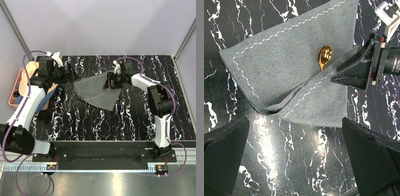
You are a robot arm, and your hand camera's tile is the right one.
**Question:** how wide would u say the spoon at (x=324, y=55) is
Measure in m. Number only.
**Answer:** 0.034

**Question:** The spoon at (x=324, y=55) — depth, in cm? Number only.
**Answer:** 42.0

